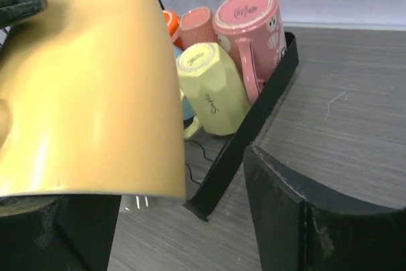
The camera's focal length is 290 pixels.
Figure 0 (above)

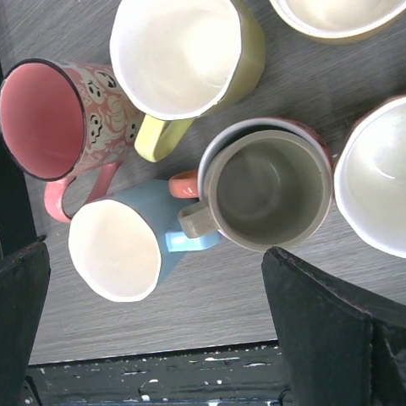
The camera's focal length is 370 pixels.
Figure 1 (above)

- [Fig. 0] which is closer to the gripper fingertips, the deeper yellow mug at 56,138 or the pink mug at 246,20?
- the deeper yellow mug
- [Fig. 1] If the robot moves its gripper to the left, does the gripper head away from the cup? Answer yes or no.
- yes
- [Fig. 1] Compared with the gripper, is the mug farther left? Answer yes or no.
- yes
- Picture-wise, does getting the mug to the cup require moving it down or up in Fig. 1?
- up
